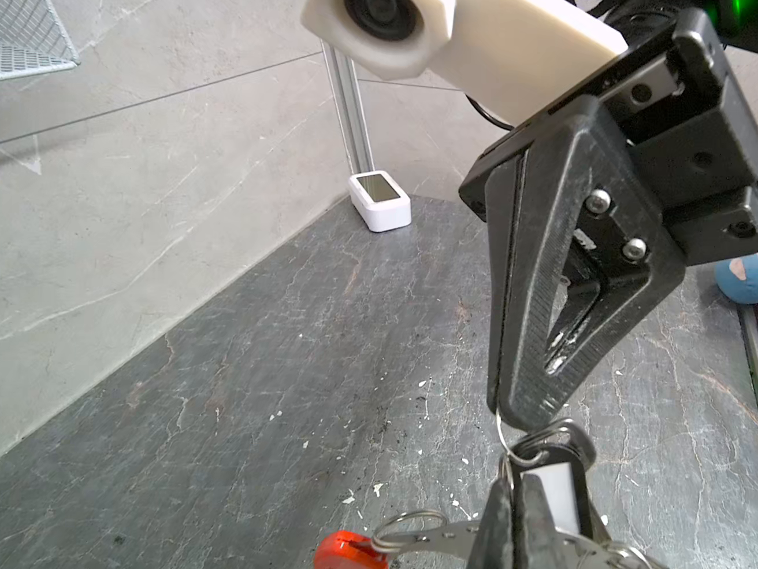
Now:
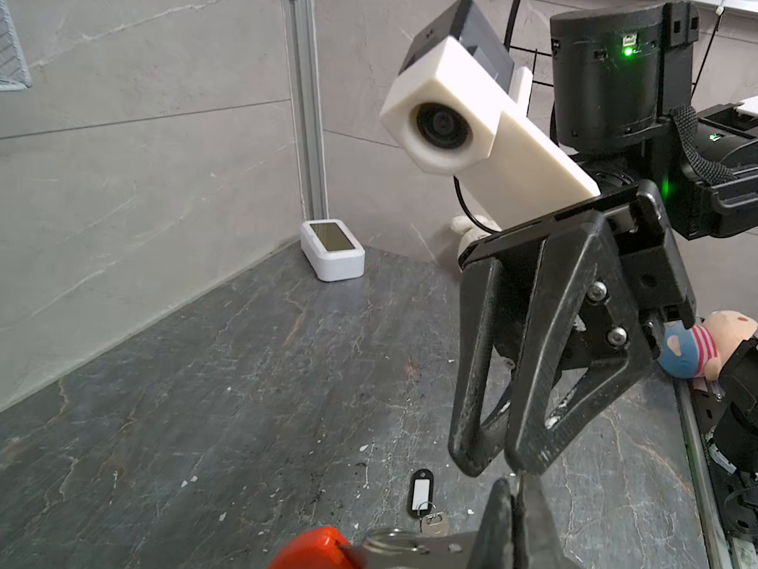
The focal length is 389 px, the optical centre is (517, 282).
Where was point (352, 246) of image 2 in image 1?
[398, 195]
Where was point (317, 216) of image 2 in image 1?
[363, 170]
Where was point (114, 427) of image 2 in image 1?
[211, 371]
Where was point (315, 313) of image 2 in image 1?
[369, 263]
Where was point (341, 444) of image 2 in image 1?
[402, 381]
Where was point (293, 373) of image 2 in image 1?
[354, 319]
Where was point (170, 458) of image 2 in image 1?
[258, 397]
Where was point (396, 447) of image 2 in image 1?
[451, 382]
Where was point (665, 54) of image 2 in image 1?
moved
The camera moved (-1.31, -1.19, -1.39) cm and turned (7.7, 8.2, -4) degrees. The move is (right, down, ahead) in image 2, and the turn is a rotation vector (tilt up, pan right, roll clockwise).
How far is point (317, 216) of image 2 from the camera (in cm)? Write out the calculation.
Same point in image 1: (363, 170)
Lens distortion: small
Without the rotation = (363, 170) rotated by (-7.7, -8.2, 4) degrees = (307, 207)
Shift in x = 307 − 317 = -10 px
Pixels from centre = 307 − 517 = -210 px
Depth = (focal length × move right − pixels from centre × move ahead) / shift = (389 × (-1.31) − (-210) × (-1.39)) / (-10) = (-509.59 − 291.9) / (-10) = -801.49 / (-10) = 80.1 cm
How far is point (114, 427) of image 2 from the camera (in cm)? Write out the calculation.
Same point in image 1: (211, 371)
Lens distortion: small, but non-square pixels can throw off triangulation
Depth by eye ≈ 38.6 cm
